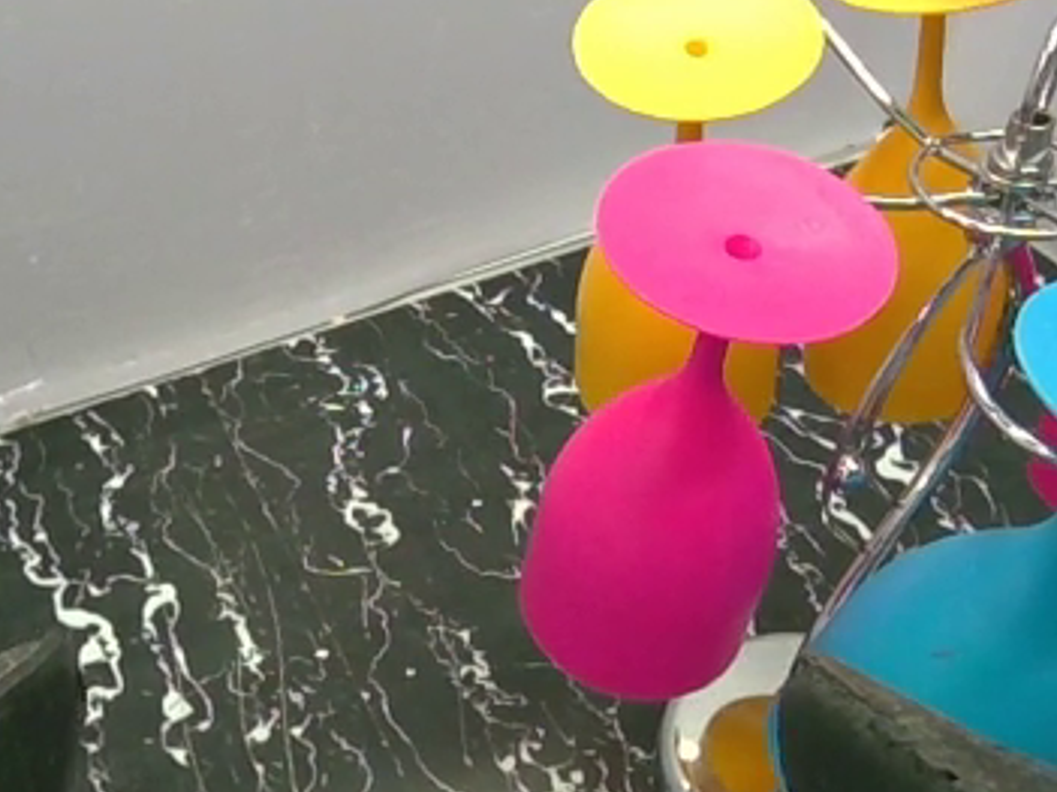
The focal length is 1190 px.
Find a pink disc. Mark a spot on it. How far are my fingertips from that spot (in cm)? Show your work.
Where the fingertips would meet: pixel (424, 671), depth ≈ 14.9 cm
Pink disc: pixel (739, 239), depth ≈ 29.7 cm
Forward = object depth - fingertip depth = 29.7 - 14.9 = 14.8 cm
Right of the fingertips ≈ 7.8 cm
Down from the fingertips ≈ -9.0 cm
Total distance = √(forward² + right² + down²) = √(14.8² + 7.8² + (-9.0)²) = 19.0 cm
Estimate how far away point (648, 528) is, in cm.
34.5
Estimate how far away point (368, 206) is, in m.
0.803
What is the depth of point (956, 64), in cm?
93.6
